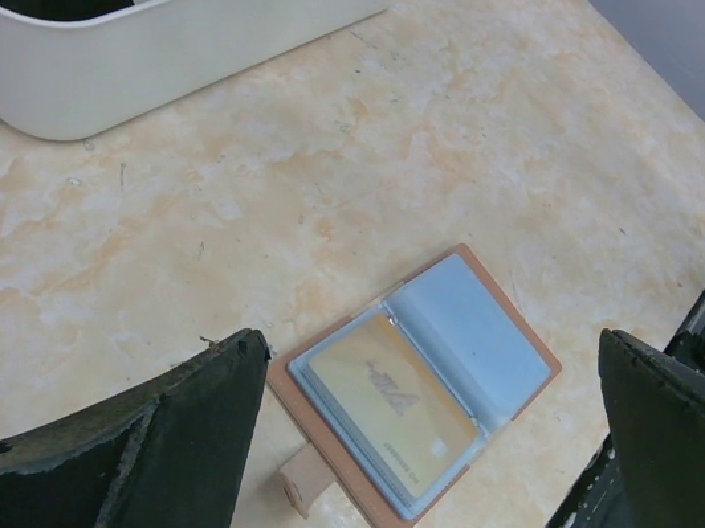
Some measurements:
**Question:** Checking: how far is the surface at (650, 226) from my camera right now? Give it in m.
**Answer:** Roughly 0.473 metres.

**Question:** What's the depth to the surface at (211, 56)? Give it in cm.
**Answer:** Roughly 33.8 centimetres.

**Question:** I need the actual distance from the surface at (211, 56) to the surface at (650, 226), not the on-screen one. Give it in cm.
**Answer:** Roughly 37.5 centimetres.

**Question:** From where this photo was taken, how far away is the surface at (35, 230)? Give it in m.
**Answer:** Roughly 0.286 metres.

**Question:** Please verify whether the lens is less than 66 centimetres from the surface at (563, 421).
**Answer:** Yes.

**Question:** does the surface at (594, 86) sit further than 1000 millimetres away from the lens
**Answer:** No.

